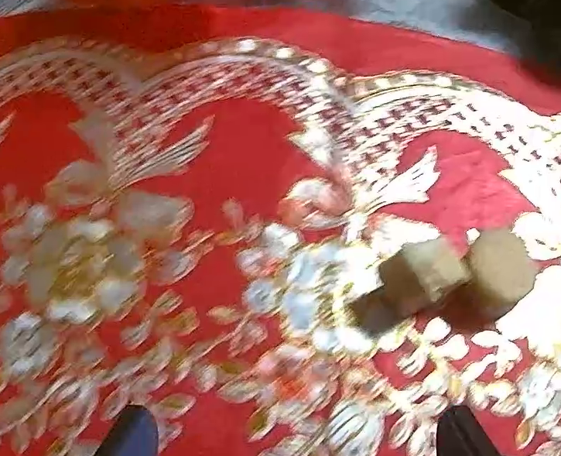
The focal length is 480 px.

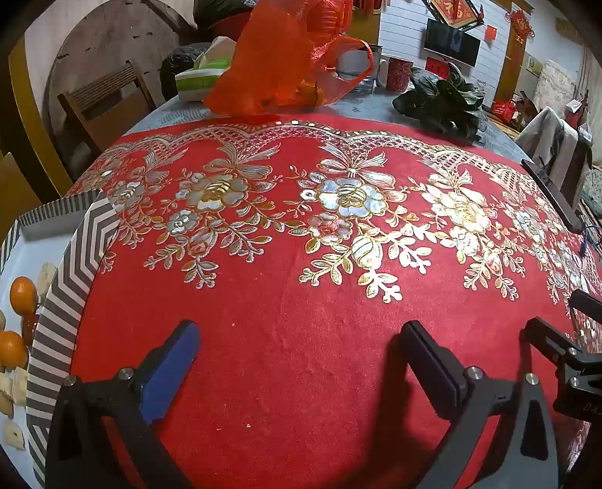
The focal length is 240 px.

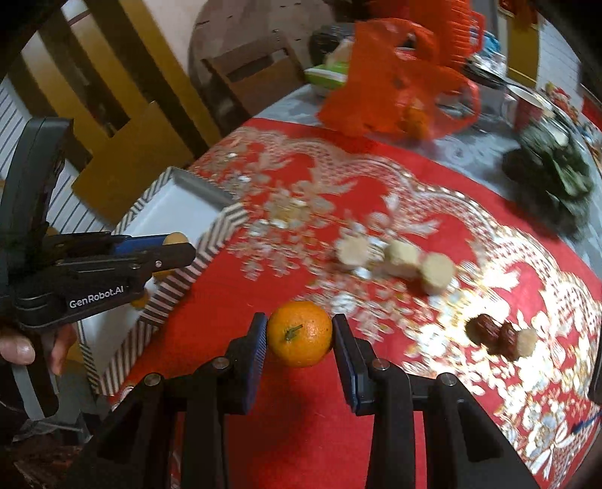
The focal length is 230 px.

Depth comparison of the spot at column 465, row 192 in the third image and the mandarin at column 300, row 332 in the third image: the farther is the spot at column 465, row 192 in the third image.
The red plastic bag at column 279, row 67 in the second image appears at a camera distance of 0.218 m.
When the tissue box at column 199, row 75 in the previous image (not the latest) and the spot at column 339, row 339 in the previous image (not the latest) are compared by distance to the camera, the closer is the spot at column 339, row 339 in the previous image (not the latest).
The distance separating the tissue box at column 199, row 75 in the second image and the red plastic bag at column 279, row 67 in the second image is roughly 0.210 m.
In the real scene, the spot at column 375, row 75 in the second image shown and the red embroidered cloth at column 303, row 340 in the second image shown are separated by 0.469 m, point to point.
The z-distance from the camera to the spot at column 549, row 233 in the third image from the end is 0.203 m.
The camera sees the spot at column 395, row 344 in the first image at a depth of 0.174 m.
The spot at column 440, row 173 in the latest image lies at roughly 0.232 m from the camera.
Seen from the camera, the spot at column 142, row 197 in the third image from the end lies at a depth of 0.197 m.
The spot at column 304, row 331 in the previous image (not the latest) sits 0.111 m from the camera.
